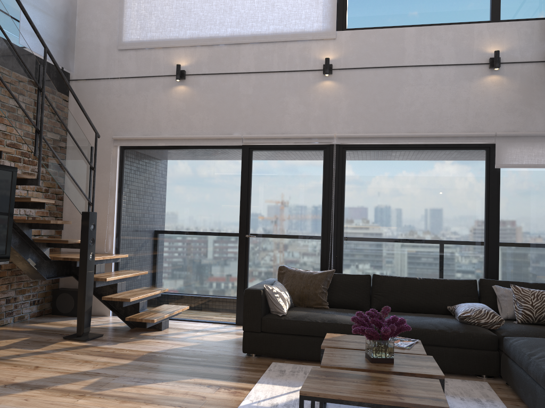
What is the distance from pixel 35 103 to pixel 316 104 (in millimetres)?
2778

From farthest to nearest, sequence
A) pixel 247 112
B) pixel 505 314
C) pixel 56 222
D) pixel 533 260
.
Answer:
1. pixel 247 112
2. pixel 533 260
3. pixel 56 222
4. pixel 505 314

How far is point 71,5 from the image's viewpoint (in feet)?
18.9

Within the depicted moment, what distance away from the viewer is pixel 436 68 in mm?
4956

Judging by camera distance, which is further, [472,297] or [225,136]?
[225,136]

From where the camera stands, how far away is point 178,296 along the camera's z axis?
5507 mm

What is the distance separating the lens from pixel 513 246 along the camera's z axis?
4.80 meters

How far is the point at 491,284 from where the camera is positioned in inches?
170

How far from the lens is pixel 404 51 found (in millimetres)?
5031

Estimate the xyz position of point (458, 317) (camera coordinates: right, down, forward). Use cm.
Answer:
(150, 86, 381)

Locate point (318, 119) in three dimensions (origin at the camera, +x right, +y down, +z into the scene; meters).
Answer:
(0.51, -1.01, 5.19)

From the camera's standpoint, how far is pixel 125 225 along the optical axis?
224 inches

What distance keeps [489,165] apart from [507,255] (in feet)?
3.07

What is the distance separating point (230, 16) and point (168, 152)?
1730 millimetres

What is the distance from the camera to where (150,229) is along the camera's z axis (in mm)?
5616

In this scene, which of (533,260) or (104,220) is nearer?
(533,260)

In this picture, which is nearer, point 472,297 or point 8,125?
point 472,297

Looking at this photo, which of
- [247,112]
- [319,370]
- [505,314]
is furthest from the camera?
[247,112]

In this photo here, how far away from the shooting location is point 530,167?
186 inches

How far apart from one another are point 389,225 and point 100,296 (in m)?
3.22

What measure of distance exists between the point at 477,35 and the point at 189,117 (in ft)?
10.6

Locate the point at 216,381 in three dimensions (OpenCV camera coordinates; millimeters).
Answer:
(-394, 1210, 3344)

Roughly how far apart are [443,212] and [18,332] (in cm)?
445
